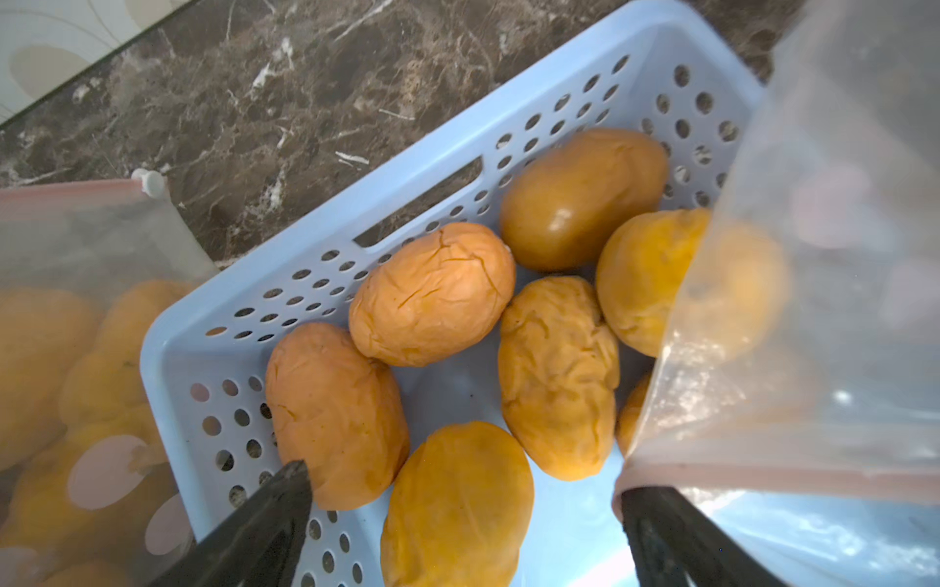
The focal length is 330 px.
For the smooth yellow potato at 595,182 versus the smoother yellow potato at 455,529, the item nearer the tool tip is the smoother yellow potato.
Aligning the claw with the wrinkled potato at 559,361 in the end effector's frame takes 4.0 centimeters to the right and 0.0 centimeters up.
The distance from the camera to the wrinkled potato at 559,361 is 14.0 centimeters.
